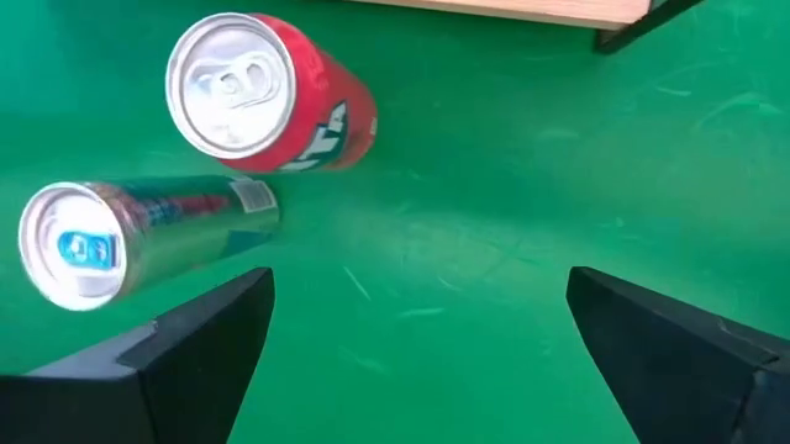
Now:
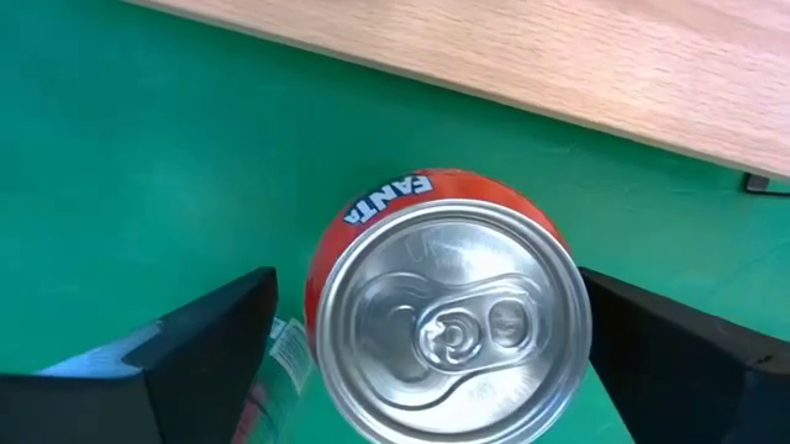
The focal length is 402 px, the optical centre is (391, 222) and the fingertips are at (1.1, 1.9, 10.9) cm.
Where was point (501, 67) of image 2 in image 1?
out of view
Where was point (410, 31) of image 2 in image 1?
out of view
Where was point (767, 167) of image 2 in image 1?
[556, 11]
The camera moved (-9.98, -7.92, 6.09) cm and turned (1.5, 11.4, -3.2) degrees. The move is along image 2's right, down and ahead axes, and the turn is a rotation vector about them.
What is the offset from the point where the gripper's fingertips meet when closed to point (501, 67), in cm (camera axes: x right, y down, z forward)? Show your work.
Match in image 1: out of view, so can't triangulate
Depth by eye: about 14.9 cm
Right of the camera = (x - centre x) * depth / focal length = (501 - 391) * 14.9 / 402 = 4.1 cm
Down from the camera = (y - centre y) * depth / focal length = (67 - 222) * 14.9 / 402 = -5.7 cm
Offset = (right, down, depth) - fingertips = (4.1, -5.7, 14.9) - (1.1, 1.9, 10.9) = (3.0, -7.6, 4.0) cm
Between the fingers? no
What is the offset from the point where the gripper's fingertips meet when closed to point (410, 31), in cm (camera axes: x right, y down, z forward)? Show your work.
Match in image 1: out of view, so can't triangulate
Depth by eye: about 14.6 cm
Right of the camera = (x - centre x) * depth / focal length = (410 - 391) * 14.6 / 402 = 0.7 cm
Down from the camera = (y - centre y) * depth / focal length = (31 - 222) * 14.6 / 402 = -6.9 cm
Offset = (right, down, depth) - fingertips = (0.7, -6.9, 14.6) - (1.1, 1.9, 10.9) = (-0.4, -8.8, 3.7) cm
Between the fingers? no
